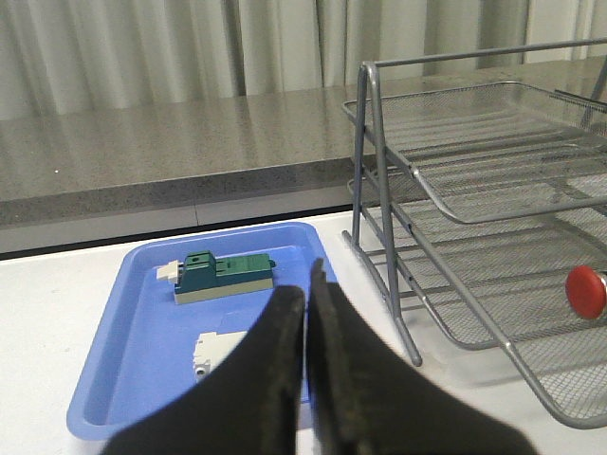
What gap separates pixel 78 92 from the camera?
1.169 m

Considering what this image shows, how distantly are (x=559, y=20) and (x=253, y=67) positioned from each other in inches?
32.29

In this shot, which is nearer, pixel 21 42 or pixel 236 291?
pixel 236 291

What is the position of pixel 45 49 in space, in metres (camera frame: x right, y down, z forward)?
(-0.608, -0.368, 1.102)

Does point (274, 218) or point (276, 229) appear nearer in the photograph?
point (276, 229)

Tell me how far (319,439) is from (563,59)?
4.823 ft

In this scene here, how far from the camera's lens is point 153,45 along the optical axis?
115.6cm

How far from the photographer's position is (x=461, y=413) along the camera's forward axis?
6.4 centimetres

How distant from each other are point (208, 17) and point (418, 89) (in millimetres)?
542

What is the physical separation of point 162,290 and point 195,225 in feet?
0.556

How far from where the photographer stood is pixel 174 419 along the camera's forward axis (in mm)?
63

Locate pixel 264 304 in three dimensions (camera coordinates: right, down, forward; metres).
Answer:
(-0.047, 0.116, 0.547)

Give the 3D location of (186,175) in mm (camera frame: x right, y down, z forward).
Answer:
(-178, -46, 704)

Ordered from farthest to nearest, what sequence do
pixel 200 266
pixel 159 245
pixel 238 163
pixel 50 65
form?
pixel 50 65, pixel 238 163, pixel 159 245, pixel 200 266

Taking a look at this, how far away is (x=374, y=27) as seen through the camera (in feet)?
4.055

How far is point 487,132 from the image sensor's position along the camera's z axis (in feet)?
1.939

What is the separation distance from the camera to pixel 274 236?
0.663 metres

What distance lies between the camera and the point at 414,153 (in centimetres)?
55.7

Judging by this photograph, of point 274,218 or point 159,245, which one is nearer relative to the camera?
point 159,245

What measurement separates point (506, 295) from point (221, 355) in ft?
1.031

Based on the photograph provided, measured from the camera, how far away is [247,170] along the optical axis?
708 mm

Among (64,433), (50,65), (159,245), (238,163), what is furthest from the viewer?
(50,65)

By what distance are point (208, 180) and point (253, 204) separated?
8.2cm
